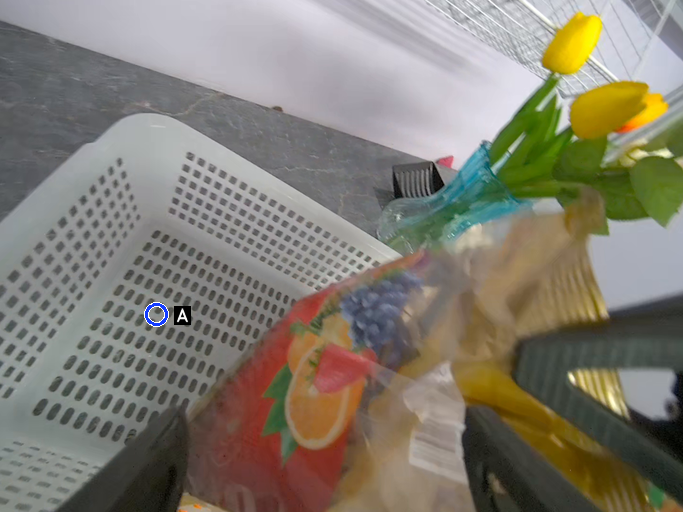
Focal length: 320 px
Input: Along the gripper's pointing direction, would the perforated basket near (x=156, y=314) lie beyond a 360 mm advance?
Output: No.
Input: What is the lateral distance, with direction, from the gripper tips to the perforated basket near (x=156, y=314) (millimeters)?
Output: 153 mm left.
